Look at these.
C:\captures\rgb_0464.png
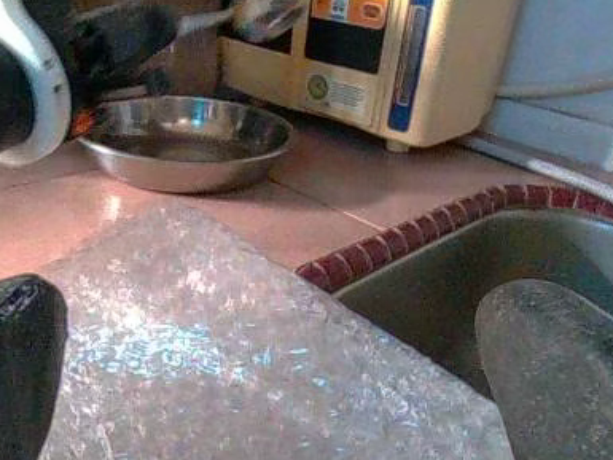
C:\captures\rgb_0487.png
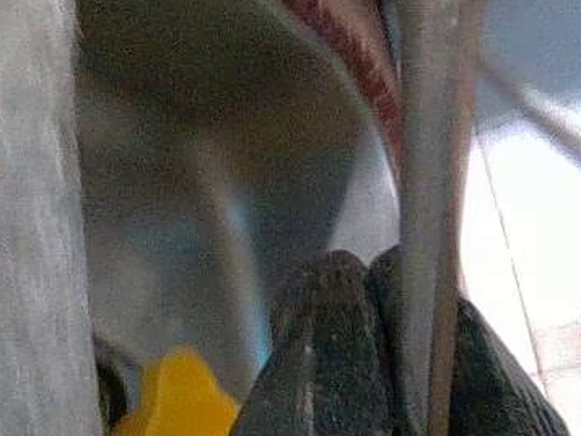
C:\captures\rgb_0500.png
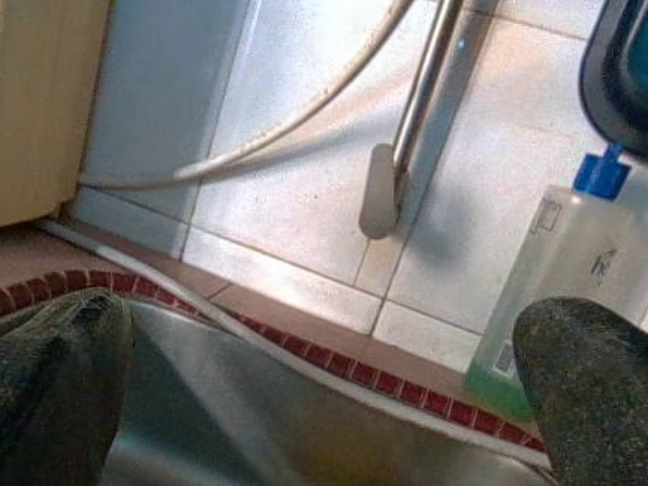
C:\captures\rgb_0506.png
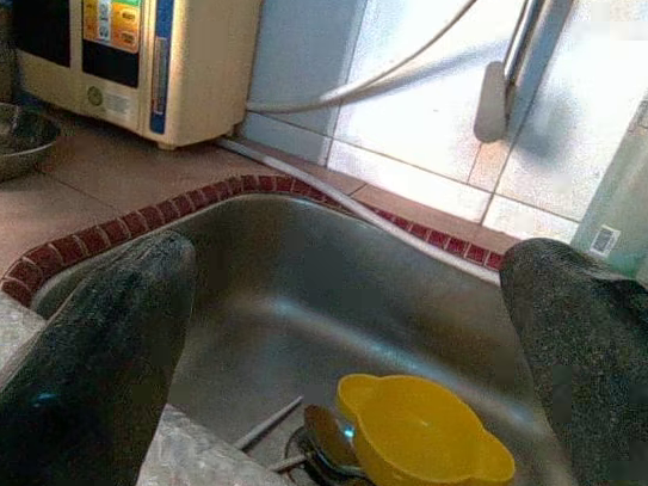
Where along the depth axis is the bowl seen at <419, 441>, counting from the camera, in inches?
The depth is 15.6 inches.
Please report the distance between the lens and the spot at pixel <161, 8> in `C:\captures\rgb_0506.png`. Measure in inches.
The camera is 15.9 inches from the spot at pixel <161, 8> in `C:\captures\rgb_0506.png`.
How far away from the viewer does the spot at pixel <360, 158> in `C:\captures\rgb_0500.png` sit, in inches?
The depth is 20.4 inches.
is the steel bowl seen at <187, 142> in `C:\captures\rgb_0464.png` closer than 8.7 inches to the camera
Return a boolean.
false
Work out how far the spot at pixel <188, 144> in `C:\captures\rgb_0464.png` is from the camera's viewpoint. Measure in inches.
The spot at pixel <188, 144> in `C:\captures\rgb_0464.png` sits about 19.3 inches away.
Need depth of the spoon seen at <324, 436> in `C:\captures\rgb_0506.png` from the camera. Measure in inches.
The depth is 16.3 inches.
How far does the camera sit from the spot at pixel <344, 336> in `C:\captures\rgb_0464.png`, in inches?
About 8.6 inches.
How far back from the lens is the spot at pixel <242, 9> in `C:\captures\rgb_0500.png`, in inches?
Roughly 20.5 inches.
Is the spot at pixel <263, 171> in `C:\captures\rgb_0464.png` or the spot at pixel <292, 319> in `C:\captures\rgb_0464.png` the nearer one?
The spot at pixel <292, 319> in `C:\captures\rgb_0464.png` sits closer.
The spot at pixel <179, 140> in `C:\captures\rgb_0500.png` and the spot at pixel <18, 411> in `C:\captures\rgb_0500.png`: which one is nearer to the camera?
Pretty sure it's the spot at pixel <18, 411> in `C:\captures\rgb_0500.png`.
